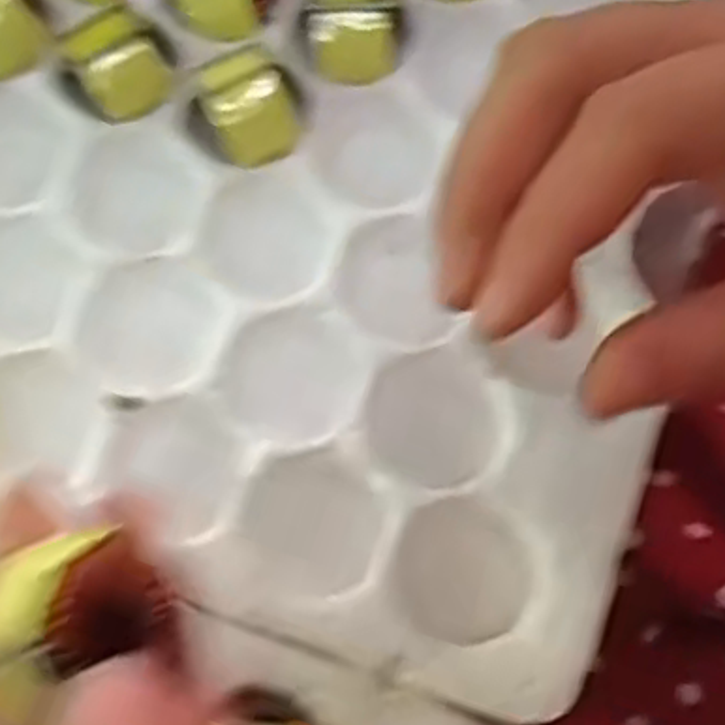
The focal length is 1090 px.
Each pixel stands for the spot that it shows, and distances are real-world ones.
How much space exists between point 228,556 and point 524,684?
0.248 feet

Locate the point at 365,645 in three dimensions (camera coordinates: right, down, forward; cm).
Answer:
(0.1, 6.6, 25.7)

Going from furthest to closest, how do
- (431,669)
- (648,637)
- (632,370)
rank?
1. (648,637)
2. (431,669)
3. (632,370)

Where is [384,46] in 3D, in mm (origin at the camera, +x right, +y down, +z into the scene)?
(6, -85, 292)

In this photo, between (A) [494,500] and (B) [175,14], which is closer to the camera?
(A) [494,500]

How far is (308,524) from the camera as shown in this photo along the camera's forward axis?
28.6cm

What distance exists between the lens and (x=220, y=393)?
0.277 metres

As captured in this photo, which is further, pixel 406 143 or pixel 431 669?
pixel 406 143

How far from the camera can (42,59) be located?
0.953 feet

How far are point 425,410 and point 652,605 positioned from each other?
0.554ft

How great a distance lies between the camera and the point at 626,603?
416mm

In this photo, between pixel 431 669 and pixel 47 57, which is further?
pixel 47 57

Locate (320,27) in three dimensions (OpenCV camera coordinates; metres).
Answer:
(-0.011, -0.090, 0.290)

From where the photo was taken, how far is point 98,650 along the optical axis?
157 millimetres

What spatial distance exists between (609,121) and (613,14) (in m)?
0.039

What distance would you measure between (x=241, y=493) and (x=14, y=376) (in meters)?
0.066

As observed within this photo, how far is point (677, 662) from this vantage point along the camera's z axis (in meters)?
0.391

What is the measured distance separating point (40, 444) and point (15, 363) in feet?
0.071

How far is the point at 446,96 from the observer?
30.1 centimetres

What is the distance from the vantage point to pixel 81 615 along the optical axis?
0.157m

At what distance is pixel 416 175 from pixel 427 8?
0.155ft

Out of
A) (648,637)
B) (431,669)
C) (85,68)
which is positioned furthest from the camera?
(648,637)

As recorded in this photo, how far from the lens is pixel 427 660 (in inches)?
10.09
